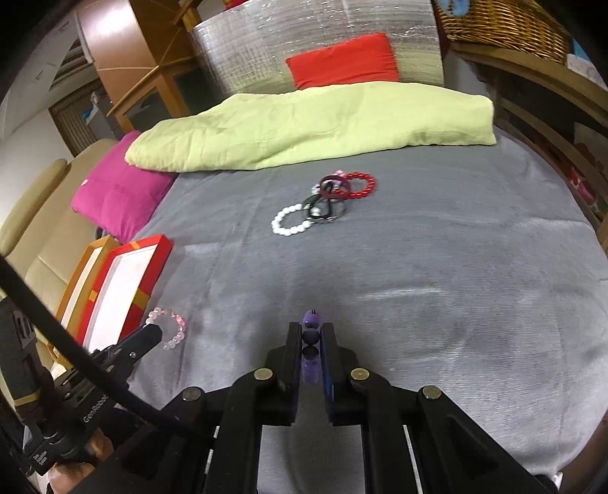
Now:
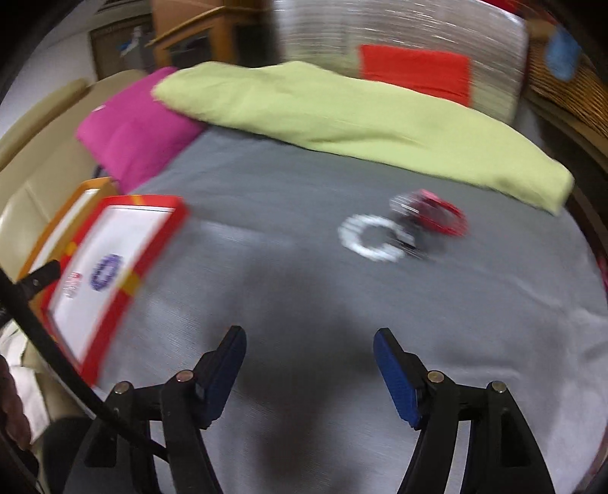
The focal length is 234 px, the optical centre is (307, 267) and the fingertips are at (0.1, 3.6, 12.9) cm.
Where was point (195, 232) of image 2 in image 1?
[178, 255]
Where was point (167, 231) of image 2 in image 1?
[159, 261]
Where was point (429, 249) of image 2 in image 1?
[337, 213]
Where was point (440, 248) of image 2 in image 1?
[347, 210]
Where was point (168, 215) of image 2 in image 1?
[158, 249]
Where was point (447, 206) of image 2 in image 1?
[353, 175]
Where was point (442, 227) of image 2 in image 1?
[346, 194]
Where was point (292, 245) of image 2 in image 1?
[241, 243]
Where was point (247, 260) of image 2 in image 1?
[212, 263]
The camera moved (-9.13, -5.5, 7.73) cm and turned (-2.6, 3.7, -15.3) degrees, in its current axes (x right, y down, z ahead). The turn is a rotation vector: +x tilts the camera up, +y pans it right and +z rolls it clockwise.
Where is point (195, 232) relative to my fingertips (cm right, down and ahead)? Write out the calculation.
In image 1: (178, 255)
Lens distortion: too large to triangulate
Depth by eye ≈ 27.2 cm
Right of the camera ≈ -14.3 cm
Down from the camera ≈ -4.5 cm
Offset = (right, down, depth) - fingertips = (-14.3, -4.5, 27.2) - (0.1, 3.6, 12.9) = (-14.4, -8.1, 14.3) cm
If I closed now, would that point be between the fingertips? no
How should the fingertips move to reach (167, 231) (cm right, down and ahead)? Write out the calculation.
In image 1: (159, 261)
Lens distortion: too large to triangulate
Depth by eye ≈ 25.3 cm
Right of the camera ≈ -17.6 cm
Down from the camera ≈ -4.6 cm
Offset = (right, down, depth) - fingertips = (-17.6, -4.6, 25.3) - (0.1, 3.6, 12.9) = (-17.7, -8.2, 12.4) cm
If I closed now, would that point be between the fingertips? no
